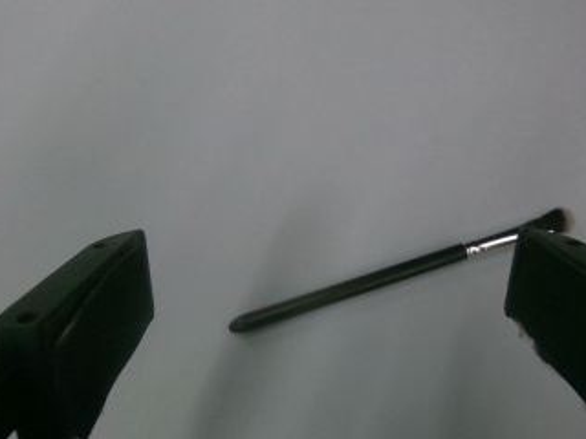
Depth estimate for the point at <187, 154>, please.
~18.3 cm

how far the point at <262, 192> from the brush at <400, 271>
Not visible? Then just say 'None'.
~6.8 cm

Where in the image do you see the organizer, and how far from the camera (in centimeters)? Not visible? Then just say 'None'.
None

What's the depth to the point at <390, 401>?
~15.6 cm

